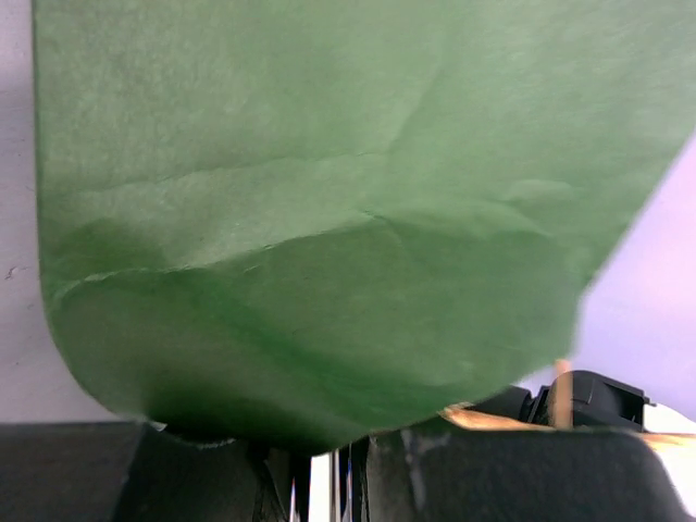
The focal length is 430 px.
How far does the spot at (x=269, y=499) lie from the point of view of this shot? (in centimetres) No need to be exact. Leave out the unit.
6

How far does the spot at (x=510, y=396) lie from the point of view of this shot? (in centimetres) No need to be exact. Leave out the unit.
37

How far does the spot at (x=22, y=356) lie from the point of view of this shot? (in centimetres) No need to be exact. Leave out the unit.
11

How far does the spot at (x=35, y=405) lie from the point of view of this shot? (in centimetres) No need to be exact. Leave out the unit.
11

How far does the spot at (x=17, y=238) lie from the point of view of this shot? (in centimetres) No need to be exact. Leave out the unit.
11

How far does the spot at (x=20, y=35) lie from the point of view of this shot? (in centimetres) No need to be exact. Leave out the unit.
10

